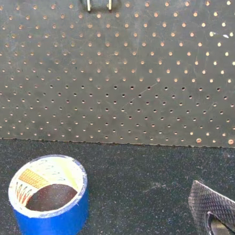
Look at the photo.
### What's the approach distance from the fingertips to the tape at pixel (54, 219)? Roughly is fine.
6 cm

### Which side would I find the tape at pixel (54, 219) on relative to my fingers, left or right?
left

